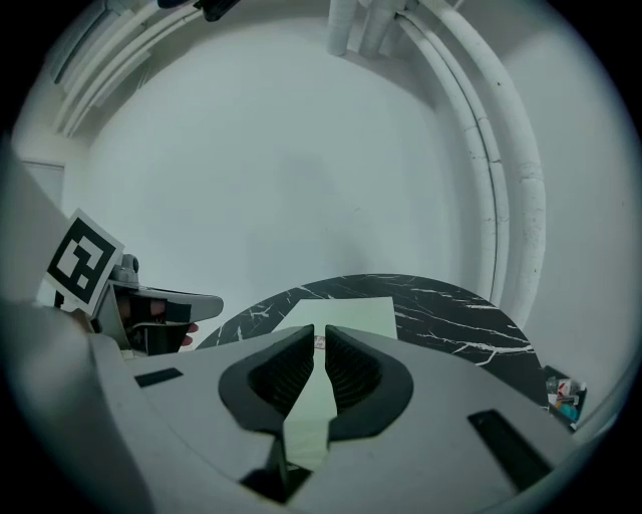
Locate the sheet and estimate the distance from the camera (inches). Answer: (345, 313), 12.0 inches
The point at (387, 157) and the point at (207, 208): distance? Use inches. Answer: 34.0 inches
